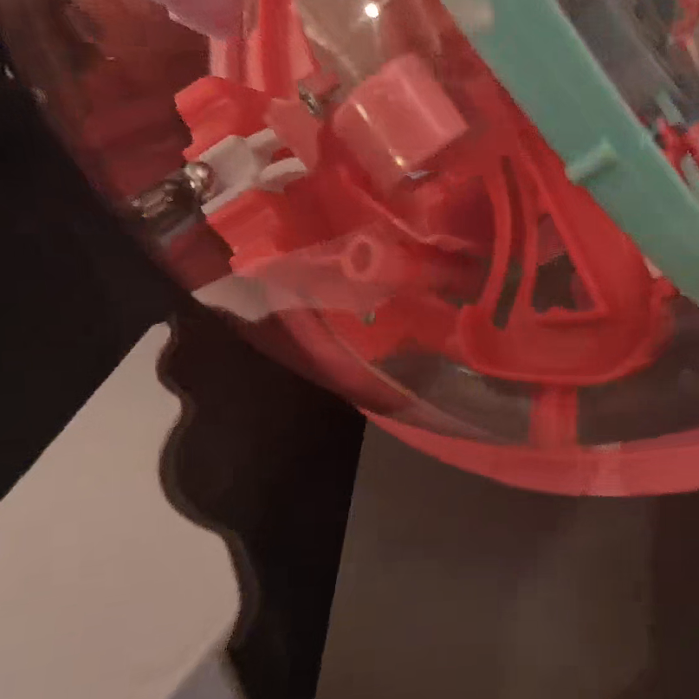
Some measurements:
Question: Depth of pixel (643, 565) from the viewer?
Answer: 14.8 centimeters

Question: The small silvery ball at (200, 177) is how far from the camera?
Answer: 9.4 centimeters

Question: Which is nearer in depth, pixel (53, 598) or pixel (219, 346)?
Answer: pixel (53, 598)

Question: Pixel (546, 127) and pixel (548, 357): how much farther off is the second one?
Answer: 2.1 centimeters

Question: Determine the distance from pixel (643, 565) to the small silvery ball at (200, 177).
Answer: 12.4 centimeters

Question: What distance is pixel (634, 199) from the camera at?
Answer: 6.5 centimeters

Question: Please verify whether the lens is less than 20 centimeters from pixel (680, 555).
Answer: yes

